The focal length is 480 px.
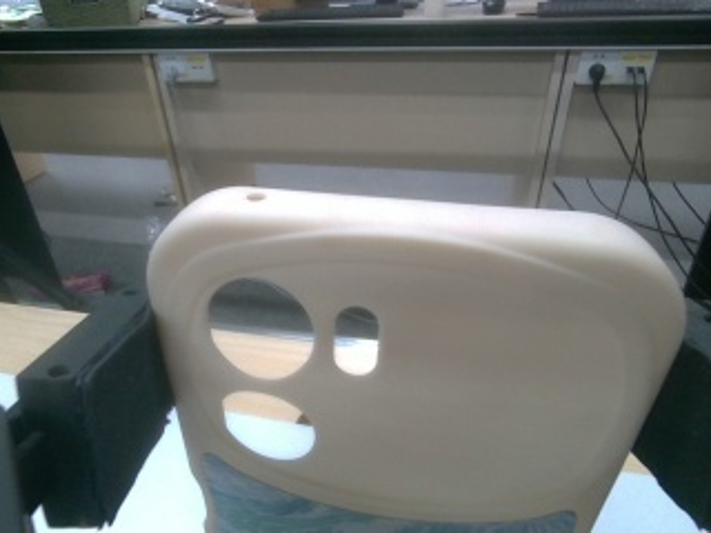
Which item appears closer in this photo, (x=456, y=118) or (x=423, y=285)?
(x=423, y=285)

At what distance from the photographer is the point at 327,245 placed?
7.0 cm

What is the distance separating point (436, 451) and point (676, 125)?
152.0 centimetres

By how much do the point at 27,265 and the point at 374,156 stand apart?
1060 millimetres

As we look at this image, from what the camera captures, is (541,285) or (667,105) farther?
(667,105)

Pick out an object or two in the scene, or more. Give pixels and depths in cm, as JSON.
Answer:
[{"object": "cream phone case", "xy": [421, 367], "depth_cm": 7.6}]

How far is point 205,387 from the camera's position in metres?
0.084

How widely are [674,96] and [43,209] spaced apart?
2.362 m

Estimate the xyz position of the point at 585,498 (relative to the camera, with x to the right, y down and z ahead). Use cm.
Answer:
(3.9, 3.9, 8.2)

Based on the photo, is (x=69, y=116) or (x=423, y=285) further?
(x=69, y=116)

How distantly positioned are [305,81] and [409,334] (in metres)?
1.467

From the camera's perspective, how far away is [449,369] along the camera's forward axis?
0.076 metres

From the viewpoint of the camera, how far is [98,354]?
0.067 metres

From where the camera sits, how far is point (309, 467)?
0.086m

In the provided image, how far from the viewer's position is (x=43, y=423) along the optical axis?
6.3cm

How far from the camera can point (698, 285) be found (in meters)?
1.191

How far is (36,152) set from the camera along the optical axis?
1.725 metres

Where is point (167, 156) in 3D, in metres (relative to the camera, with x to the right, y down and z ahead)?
(-0.645, -0.378, 1.628)
